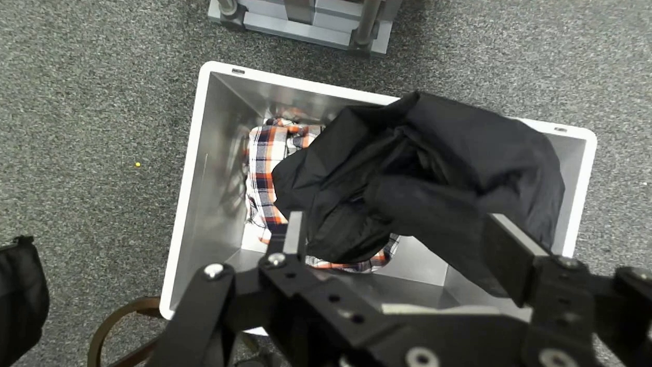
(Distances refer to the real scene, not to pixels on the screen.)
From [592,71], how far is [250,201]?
49.76 inches

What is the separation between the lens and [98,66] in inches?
49.76

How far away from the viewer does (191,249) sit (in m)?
0.590

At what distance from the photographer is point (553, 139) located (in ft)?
1.794

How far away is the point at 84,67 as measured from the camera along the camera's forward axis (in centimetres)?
126.4

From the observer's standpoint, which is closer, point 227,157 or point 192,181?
point 192,181

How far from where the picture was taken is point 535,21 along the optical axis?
1.254 m

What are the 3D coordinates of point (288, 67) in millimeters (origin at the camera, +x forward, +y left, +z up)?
(1261, 133, 410)

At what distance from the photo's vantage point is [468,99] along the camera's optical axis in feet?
4.145

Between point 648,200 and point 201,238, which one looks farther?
point 648,200

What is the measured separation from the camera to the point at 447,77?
1.261 metres

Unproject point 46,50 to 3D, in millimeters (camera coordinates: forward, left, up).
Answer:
(1263, 997, 476)

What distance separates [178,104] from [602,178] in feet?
5.019

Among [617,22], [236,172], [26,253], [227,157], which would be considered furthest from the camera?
[617,22]

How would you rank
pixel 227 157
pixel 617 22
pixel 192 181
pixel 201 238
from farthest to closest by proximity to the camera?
pixel 617 22 > pixel 227 157 > pixel 201 238 > pixel 192 181

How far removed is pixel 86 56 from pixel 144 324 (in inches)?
38.80

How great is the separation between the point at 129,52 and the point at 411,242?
1.162m

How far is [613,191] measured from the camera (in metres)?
1.273

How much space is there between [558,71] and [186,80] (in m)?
1.314

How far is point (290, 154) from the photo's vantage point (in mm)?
764

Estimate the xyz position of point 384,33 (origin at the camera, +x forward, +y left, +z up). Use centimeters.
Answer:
(117.8, -19.2, 49.5)

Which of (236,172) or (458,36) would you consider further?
(458,36)

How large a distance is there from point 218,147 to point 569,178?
0.583 m
